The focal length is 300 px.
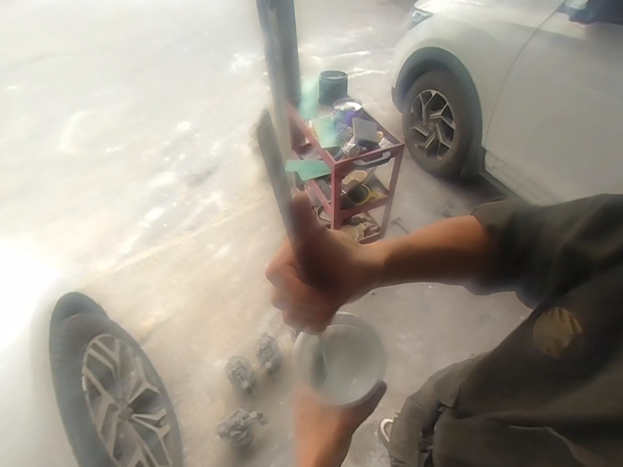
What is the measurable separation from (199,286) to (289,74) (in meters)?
1.19

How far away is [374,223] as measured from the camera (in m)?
1.73

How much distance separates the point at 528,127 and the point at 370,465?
153.0 cm

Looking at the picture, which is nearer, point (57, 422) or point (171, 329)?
point (57, 422)

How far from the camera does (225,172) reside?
2401 millimetres

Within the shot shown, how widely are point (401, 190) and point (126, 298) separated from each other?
1790mm

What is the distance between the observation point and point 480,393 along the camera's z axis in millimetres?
320

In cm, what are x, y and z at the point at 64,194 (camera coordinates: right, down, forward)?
(-169.7, -26.8, 204.1)

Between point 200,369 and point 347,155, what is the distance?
117.4cm

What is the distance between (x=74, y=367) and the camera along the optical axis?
0.83m

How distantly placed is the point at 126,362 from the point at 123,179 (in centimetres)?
152.6

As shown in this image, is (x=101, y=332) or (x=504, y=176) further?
(x=504, y=176)

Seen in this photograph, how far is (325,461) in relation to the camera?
270 millimetres

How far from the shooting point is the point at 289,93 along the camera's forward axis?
1.51 m

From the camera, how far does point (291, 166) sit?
164.7 cm

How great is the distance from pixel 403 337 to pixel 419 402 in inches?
40.33

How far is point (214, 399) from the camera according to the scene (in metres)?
1.30

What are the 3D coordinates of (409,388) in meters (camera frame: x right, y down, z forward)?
(0.415, 0.656, 1.253)

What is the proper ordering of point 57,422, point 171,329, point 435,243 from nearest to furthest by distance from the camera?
point 435,243, point 57,422, point 171,329

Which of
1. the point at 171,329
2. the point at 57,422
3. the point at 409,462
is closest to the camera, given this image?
the point at 409,462

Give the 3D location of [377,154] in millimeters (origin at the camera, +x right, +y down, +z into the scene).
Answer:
(275, -330, 1241)

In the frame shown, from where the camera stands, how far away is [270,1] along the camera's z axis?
128.7cm

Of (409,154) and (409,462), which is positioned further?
(409,154)
